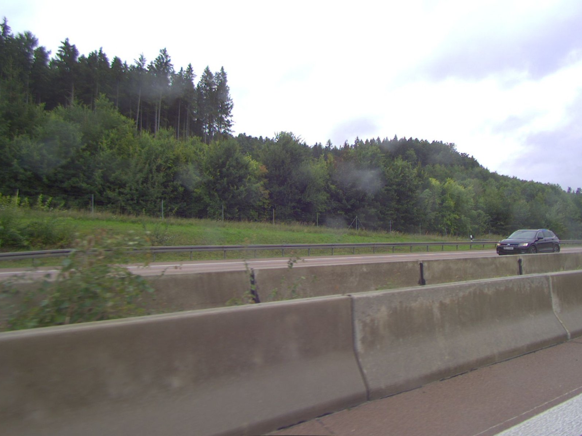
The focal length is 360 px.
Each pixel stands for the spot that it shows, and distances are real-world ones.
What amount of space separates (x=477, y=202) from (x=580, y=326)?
57.7 meters

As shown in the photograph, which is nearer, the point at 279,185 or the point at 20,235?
the point at 20,235

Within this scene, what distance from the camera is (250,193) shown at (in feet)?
122

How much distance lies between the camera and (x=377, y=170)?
44865mm

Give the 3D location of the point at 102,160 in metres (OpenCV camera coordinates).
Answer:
(-16.23, -4.78, 31.00)

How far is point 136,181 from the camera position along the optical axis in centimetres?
3285

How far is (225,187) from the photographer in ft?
123

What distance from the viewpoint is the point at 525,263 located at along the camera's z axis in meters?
8.78

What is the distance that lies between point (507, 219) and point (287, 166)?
53.8 m

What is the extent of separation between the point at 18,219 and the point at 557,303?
83.7ft

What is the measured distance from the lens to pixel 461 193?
182 ft

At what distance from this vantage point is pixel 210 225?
96.9 ft

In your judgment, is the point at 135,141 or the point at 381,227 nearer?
the point at 135,141

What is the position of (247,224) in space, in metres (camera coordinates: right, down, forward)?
(-3.89, 0.57, 31.92)

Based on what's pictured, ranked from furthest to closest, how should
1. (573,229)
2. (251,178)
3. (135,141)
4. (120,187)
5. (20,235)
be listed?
(573,229) > (251,178) > (135,141) > (120,187) > (20,235)

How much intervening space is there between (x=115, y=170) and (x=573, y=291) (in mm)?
32121

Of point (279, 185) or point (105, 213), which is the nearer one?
point (105, 213)

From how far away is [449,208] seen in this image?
55.2 m

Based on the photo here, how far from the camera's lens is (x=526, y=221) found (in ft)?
238

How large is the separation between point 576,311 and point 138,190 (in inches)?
1267

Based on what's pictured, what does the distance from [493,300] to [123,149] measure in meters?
34.0

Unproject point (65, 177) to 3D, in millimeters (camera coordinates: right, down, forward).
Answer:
(-18881, -3286, 30213)

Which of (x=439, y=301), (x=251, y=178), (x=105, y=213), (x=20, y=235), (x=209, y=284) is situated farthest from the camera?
(x=251, y=178)
